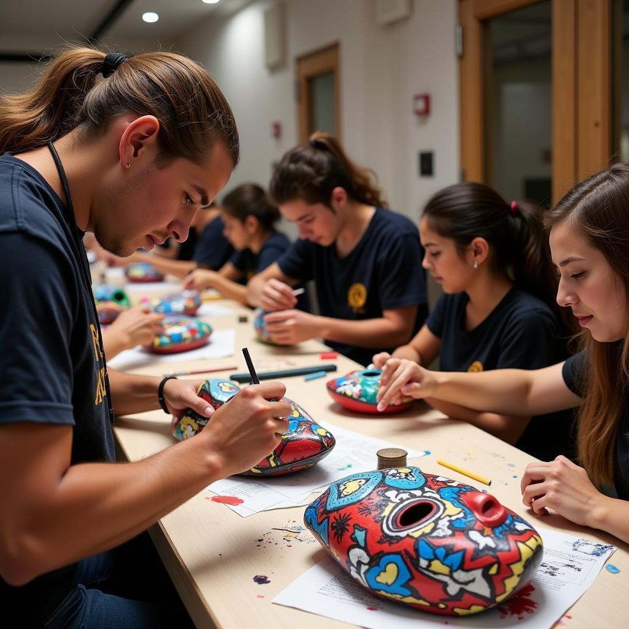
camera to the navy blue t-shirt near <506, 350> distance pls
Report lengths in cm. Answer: It's 170 centimetres away.
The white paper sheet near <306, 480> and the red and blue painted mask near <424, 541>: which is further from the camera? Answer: The white paper sheet is farther.
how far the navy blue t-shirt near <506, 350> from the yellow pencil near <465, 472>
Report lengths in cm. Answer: 40 centimetres
